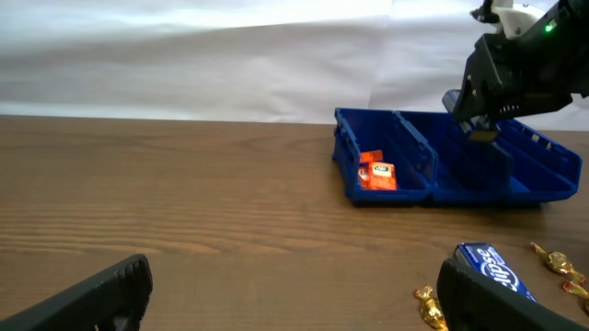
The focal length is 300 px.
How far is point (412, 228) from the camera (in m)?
0.370
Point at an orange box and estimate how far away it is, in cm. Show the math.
Pixel: (383, 177)
Edge pixels: (369, 176), (395, 176)
Size in the image = 395 - 369 = 26 px
Actual size ≈ 3.5 cm
Distance = focal length · actual size / size in the image = 300 · 3.5 / 26 = 40.4 cm
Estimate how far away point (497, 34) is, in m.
0.295
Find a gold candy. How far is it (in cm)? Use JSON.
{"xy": [430, 311], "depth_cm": 26.9}
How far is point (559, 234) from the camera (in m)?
0.374
